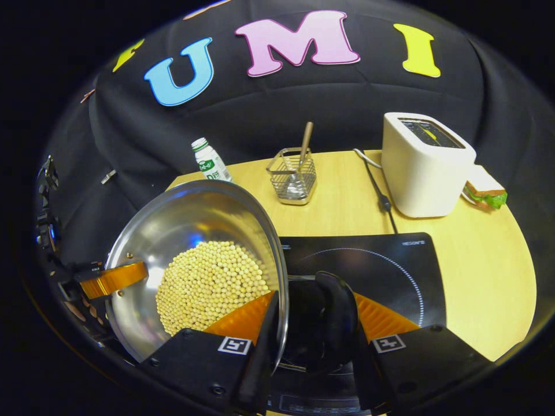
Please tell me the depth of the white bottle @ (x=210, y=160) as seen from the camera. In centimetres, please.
~42.7 centimetres
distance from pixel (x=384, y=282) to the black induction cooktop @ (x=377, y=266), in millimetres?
~29 millimetres
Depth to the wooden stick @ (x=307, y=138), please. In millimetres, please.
~392 millimetres
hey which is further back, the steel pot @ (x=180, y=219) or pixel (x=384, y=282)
the steel pot @ (x=180, y=219)
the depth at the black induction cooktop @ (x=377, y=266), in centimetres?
~20.9 centimetres
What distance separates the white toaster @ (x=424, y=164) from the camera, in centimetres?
~20.0 centimetres
